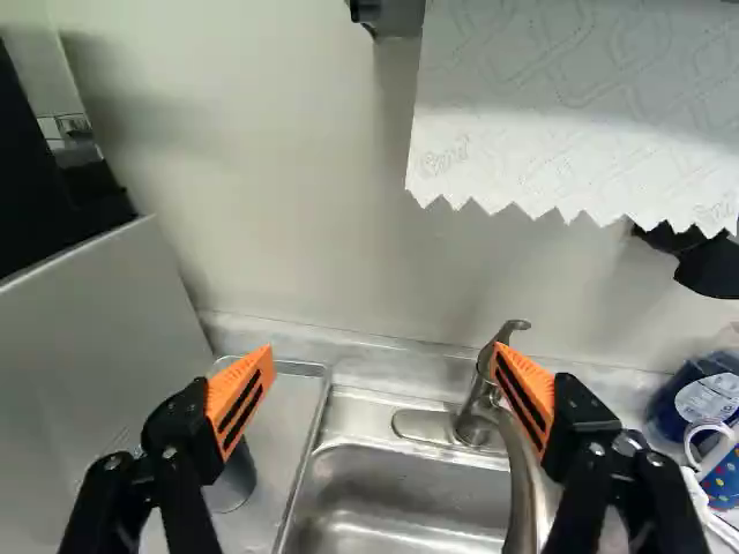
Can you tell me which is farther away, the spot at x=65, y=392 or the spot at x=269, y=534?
The more distant is the spot at x=269, y=534.
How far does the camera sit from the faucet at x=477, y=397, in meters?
Maybe 0.395 m.
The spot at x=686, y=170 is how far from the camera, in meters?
About 0.154 m from the camera.
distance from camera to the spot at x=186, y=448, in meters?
About 0.105 m from the camera.
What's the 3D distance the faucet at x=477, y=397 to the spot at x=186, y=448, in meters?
Best guess: 0.371 m.
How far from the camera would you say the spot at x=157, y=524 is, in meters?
0.345 m, roughly.
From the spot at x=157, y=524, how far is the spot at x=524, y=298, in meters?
Somewhere around 0.598 m.
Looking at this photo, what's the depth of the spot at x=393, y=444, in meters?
Roughly 0.450 m from the viewpoint.
